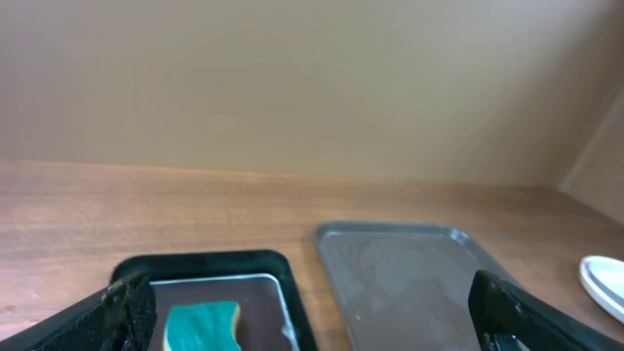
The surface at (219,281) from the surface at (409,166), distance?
54 cm
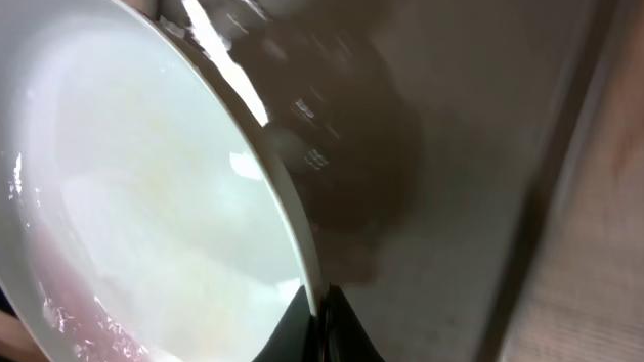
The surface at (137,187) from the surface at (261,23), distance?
17 cm
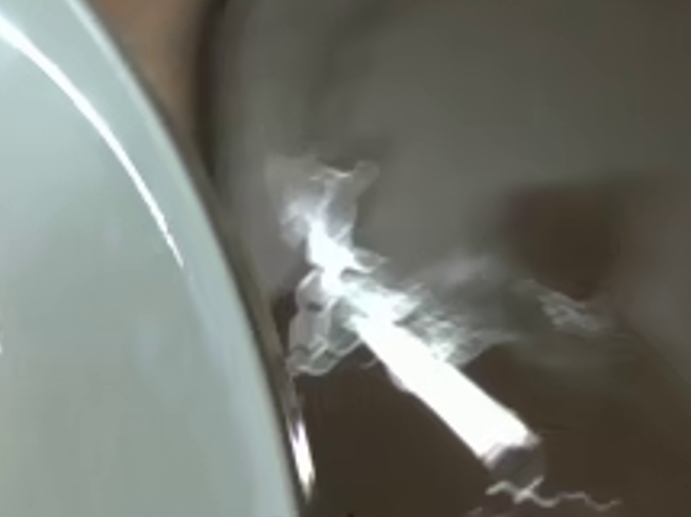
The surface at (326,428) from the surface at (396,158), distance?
10 cm
